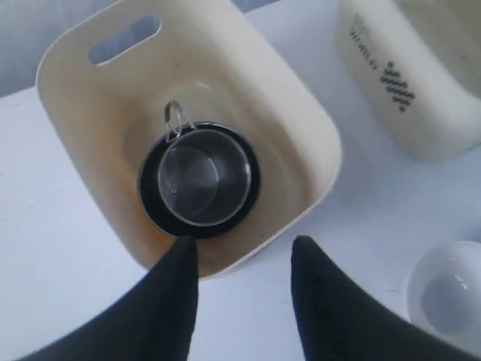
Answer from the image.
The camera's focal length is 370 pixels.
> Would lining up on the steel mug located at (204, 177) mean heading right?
no
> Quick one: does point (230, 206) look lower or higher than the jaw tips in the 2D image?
higher
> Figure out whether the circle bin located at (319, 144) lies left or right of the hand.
right
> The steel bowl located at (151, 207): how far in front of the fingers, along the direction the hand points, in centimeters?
23.7 centimeters
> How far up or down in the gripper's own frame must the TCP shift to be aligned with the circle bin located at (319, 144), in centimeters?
2.4 centimeters down
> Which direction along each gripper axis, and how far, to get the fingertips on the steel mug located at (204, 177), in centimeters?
4.2 centimeters left, 9.1 centimeters down and 29.1 centimeters forward
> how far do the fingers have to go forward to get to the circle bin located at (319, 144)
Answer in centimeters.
20.3 centimeters
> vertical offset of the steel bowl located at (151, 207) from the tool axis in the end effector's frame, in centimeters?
10.2 centimeters down
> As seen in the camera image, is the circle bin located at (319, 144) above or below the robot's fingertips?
above
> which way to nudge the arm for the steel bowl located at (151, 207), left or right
left
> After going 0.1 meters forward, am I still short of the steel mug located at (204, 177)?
yes
